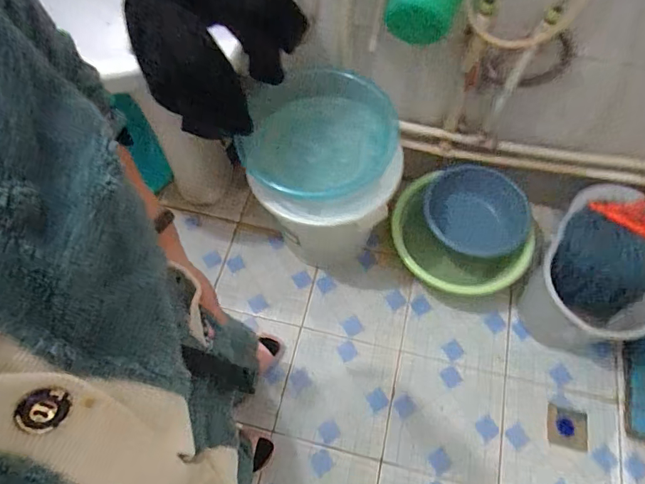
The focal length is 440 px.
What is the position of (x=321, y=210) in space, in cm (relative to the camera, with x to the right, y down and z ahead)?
(-0.2, -7.0, 99.3)

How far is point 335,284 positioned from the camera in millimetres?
1335

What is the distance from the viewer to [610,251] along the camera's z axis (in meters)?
1.11

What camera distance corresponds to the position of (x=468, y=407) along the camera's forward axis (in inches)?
46.53

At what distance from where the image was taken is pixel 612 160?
3.739 feet

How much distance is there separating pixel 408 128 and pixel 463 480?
0.93 m

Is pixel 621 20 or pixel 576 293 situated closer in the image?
pixel 621 20

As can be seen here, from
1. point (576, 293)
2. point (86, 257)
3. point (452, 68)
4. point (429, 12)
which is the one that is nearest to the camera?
point (86, 257)

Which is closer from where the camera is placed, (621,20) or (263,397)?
(621,20)

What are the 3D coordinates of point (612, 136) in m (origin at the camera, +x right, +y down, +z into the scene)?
(0.725, -0.262, 1.103)

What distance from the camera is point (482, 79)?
1025mm

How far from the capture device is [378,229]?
4.331 ft

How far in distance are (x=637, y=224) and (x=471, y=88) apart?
0.53m

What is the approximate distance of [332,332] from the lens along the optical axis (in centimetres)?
128.6

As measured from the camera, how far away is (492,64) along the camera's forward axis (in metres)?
0.98

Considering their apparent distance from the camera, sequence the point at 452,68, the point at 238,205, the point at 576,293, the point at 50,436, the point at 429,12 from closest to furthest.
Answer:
the point at 50,436
the point at 429,12
the point at 452,68
the point at 576,293
the point at 238,205

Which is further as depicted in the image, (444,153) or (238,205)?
(238,205)

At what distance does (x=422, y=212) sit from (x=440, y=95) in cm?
32.8

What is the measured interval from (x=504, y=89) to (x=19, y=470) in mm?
1131

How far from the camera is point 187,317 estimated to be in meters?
0.38

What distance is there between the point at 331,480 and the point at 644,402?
828 mm

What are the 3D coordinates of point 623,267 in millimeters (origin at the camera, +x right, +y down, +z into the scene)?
(750, 63, 1101)

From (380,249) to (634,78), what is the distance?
73.8 centimetres
